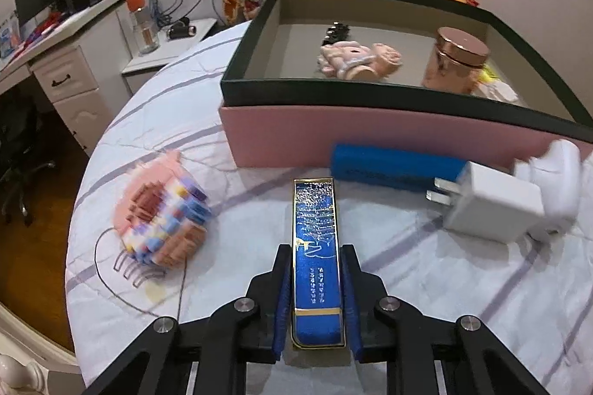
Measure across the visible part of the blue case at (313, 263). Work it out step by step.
Actual size ≈ 1.9 cm
Edges: (293, 264), (338, 262)
Apparent size = sqrt((338 - 293)^2 + (264 - 262)^2) = 45 px
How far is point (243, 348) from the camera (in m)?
0.065
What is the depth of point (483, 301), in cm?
11.1
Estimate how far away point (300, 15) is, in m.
0.276
